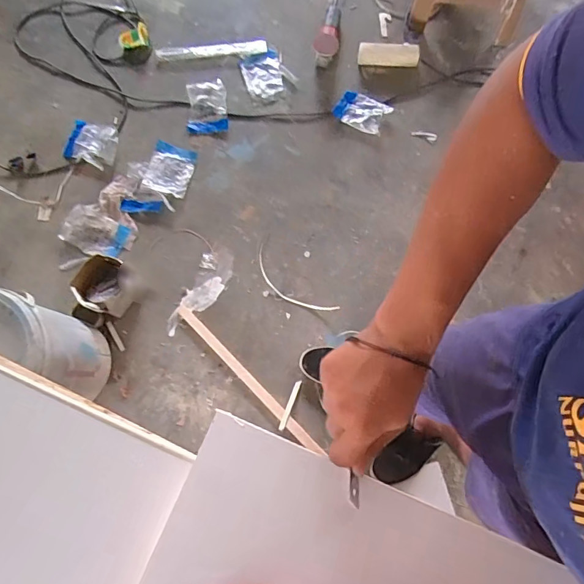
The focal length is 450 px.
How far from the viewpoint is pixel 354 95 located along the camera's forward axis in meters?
1.50

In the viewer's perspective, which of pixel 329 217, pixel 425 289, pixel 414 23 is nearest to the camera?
pixel 425 289

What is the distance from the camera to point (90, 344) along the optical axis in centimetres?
120.3

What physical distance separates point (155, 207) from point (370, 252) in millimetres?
697

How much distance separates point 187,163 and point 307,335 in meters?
0.69

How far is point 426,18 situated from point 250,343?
1.27 m

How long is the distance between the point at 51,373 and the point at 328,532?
0.85 metres

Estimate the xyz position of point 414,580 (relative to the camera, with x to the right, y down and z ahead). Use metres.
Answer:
(0.102, 0.242, 0.375)

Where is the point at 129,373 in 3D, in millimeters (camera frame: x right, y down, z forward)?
(-469, 236, 1290)

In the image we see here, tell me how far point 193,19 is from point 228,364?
1276 mm

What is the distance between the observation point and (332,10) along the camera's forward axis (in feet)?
5.01

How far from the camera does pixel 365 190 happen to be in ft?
4.69

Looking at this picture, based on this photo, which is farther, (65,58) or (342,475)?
(65,58)

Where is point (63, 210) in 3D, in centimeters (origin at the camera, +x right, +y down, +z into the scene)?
(-74.3, -26.4, 145.3)

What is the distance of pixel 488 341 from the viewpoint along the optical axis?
556mm

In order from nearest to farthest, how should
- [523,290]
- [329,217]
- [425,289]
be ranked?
[425,289] < [523,290] < [329,217]

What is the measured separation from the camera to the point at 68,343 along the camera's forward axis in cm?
111.4

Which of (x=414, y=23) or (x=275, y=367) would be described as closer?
(x=275, y=367)

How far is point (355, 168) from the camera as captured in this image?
1435 mm

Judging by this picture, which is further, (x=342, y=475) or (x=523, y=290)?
(x=523, y=290)

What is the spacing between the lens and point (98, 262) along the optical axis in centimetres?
128.8

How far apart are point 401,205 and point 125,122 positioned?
98.4 cm

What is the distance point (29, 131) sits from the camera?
5.021 ft
